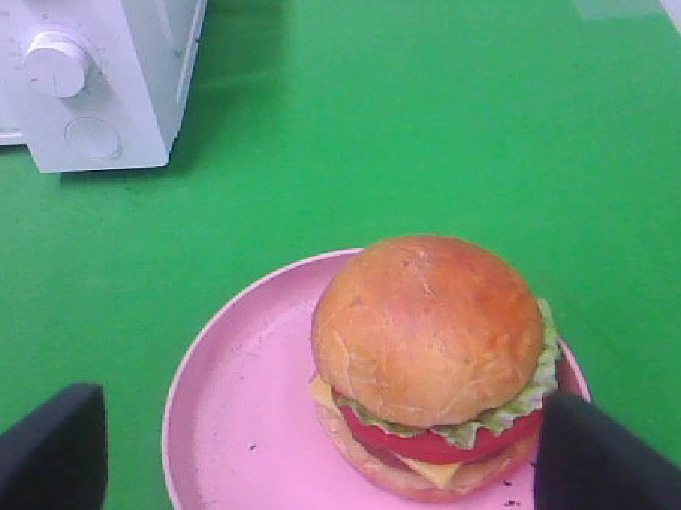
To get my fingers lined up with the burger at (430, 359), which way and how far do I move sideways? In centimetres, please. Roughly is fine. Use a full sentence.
To line the gripper up with the burger at (430, 359), it needs to move 5 cm to the right.
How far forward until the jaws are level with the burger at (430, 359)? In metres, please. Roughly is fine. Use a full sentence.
The forward offset of the burger at (430, 359) from the gripper's fingertips along the gripper's axis is 0.18 m.
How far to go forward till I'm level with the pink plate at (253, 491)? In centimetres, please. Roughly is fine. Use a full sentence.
The axial distance from the jaws to the pink plate at (253, 491) is 21 cm.
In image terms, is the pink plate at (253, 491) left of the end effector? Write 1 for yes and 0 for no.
1
